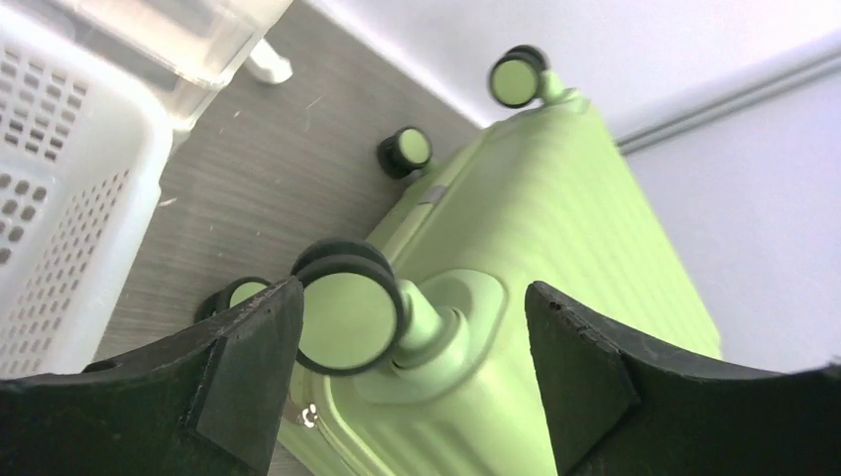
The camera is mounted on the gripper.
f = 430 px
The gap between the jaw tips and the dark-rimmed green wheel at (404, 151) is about 40.4 cm.
